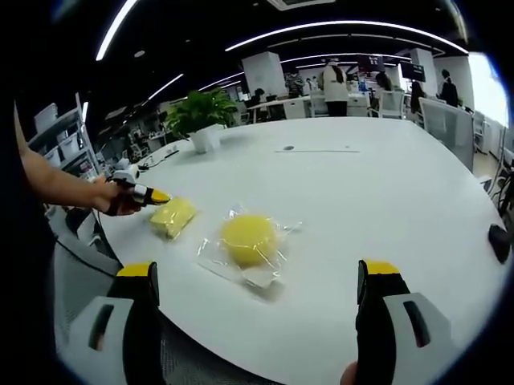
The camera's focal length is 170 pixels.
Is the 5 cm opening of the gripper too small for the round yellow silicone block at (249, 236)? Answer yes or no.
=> Yes
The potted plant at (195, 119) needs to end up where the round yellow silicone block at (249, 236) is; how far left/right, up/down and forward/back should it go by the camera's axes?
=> Right: 27.7 cm, down: 38.7 cm, back: 47.0 cm
